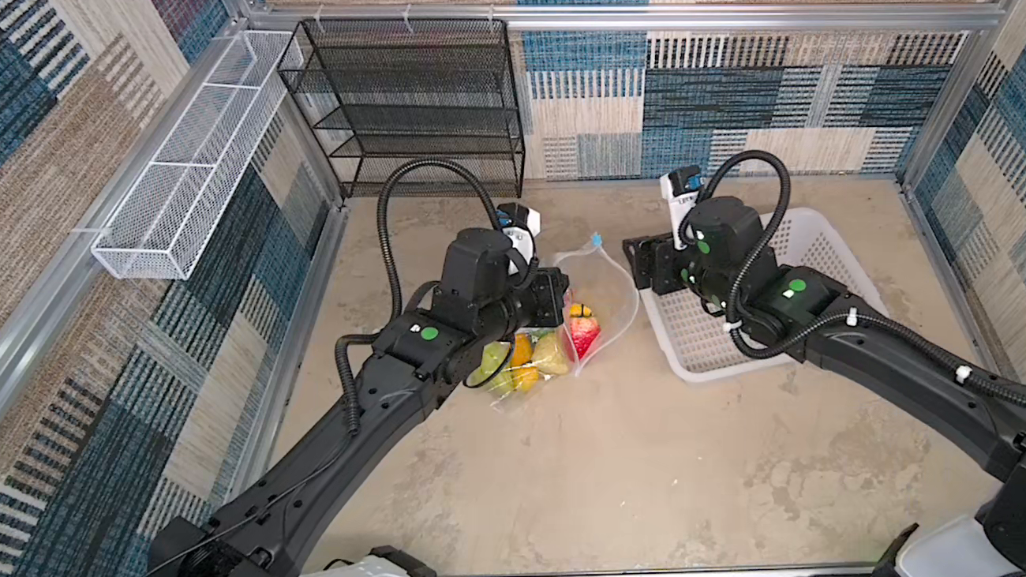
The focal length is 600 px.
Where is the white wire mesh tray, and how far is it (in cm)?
(163, 226), 71.8 cm
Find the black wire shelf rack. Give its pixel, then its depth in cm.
(366, 90), 108.4 cm
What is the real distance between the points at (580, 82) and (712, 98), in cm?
24.6
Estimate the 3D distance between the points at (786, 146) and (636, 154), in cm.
30.4
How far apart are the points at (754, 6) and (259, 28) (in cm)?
79.2
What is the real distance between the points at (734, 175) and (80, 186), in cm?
105.1
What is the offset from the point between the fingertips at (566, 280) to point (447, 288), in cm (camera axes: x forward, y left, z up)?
-20.4, 10.3, 0.6
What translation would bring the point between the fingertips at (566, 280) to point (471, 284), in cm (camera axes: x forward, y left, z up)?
-21.6, 7.8, 1.0
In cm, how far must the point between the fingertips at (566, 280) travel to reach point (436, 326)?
24.9
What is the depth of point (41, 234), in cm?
60.9
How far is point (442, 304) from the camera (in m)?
0.590
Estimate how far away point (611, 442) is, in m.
0.901
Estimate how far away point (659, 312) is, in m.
0.922
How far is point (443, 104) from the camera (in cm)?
111.2
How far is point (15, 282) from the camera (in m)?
0.582
